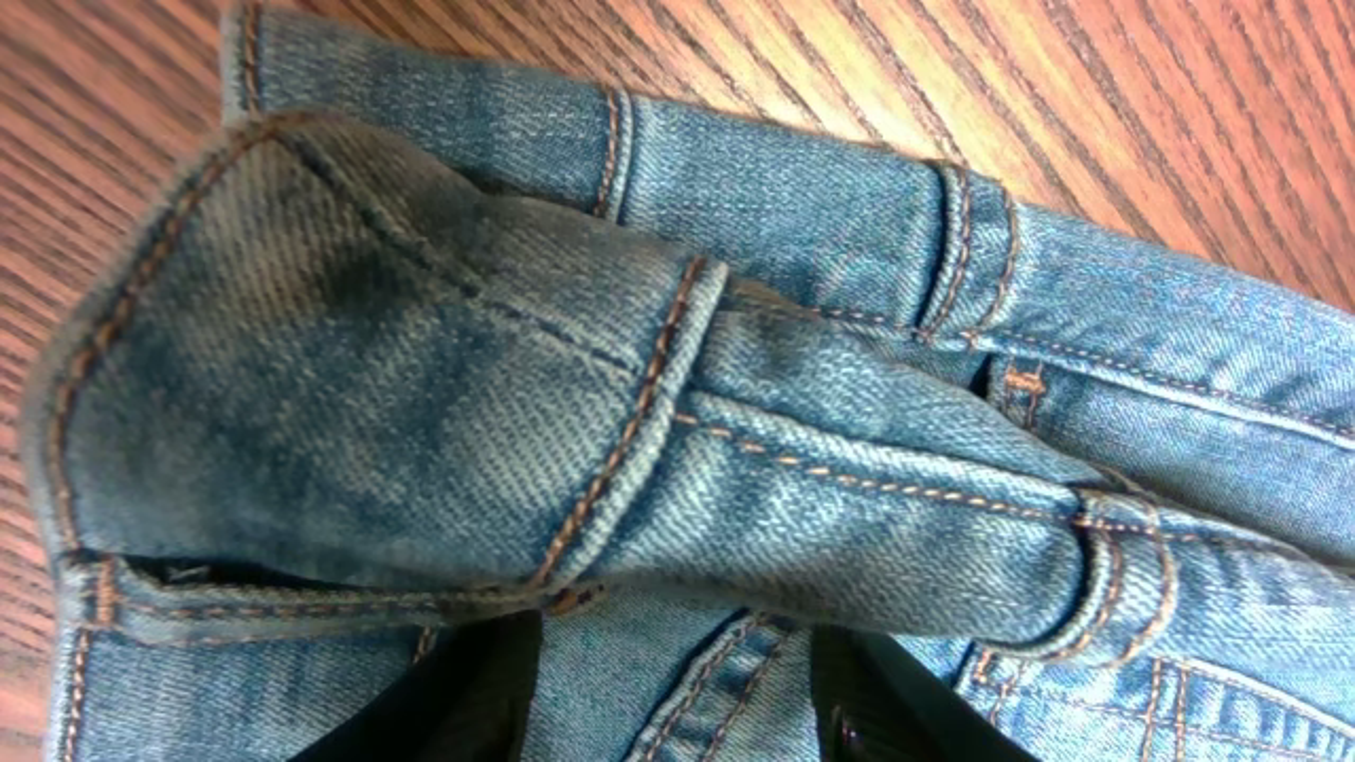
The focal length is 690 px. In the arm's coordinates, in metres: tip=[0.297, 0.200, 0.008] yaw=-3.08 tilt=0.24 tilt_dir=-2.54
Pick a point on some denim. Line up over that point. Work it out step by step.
Denim: pixel (657, 369)
Going straight down, the gripper lands at: (668, 607)
Offset right in the picture ~ -0.003 m
Offset up in the picture ~ 0.038 m
Picture right, in the arm's axes = (cos(yaw), sin(yaw)) = (cos(-3.08), sin(-3.08)) = (-0.998, -0.062)
Picture up, in the arm's axes = (-sin(yaw), cos(yaw)) = (0.062, -0.998)
Move = offset right * picture right + offset up * picture up = -0.003 * (-0.998, -0.062) + 0.038 * (0.062, -0.998) = (0.005, -0.038) m
Target = tip + move = (0.297, 0.200) + (0.005, -0.038) = (0.302, 0.162) m
Length of the move = sqrt(0.005**2 + (-0.038)**2) = 0.038 m
Lined up already (within 0.02 m)? 0.038 >= 0.02, so no
